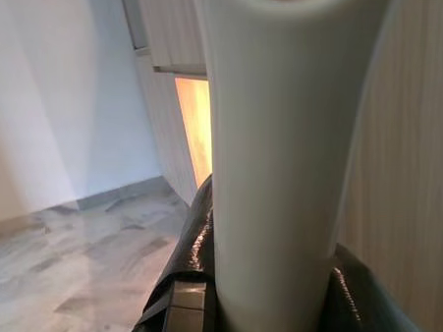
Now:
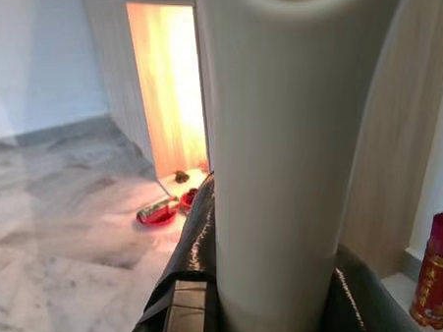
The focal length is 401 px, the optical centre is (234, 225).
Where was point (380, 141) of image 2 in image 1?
[442, 205]
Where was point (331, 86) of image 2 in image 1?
on the gripper
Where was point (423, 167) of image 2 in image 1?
out of view
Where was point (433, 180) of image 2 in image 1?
out of view
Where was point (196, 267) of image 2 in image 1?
on the gripper
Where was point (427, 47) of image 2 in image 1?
out of view
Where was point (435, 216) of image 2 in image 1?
out of view
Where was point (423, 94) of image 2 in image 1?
out of view
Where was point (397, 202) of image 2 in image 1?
out of view
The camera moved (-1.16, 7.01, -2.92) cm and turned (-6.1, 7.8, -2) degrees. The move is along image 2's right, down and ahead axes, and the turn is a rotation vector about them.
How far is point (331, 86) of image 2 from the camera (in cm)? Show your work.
In image 1: it moves with the camera, so can't triangulate
Estimated depth ≈ 6.1 cm
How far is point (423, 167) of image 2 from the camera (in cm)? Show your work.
In image 1: out of view, so can't triangulate
Estimated depth ≈ 99.9 cm
